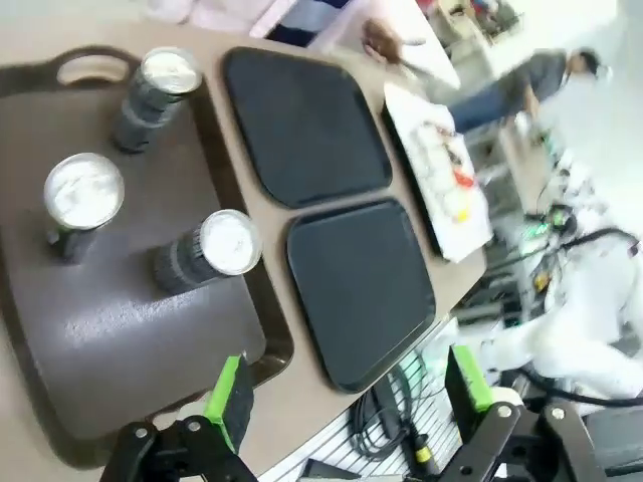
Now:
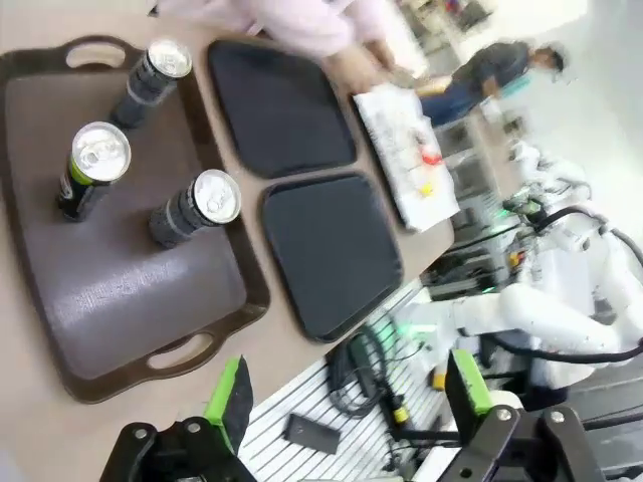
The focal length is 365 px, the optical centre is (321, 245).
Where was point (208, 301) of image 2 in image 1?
[221, 354]
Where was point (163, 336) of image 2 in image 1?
[169, 395]
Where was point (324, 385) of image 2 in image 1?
[344, 428]
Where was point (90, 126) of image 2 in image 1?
[73, 158]
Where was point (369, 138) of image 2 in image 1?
[402, 160]
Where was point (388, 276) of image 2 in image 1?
[420, 314]
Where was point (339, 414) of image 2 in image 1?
[358, 457]
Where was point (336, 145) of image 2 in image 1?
[368, 167]
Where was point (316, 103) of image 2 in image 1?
[346, 123]
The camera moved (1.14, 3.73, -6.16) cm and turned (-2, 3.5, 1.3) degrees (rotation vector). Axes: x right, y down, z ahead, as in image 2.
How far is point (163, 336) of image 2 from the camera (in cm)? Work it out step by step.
Match in image 1: (169, 395)
Lens distortion: too large to triangulate
Depth ≈ 37.3 cm
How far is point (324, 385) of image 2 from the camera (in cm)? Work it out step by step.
Match in image 1: (344, 428)
Lens distortion: too large to triangulate
Depth ≈ 74.5 cm
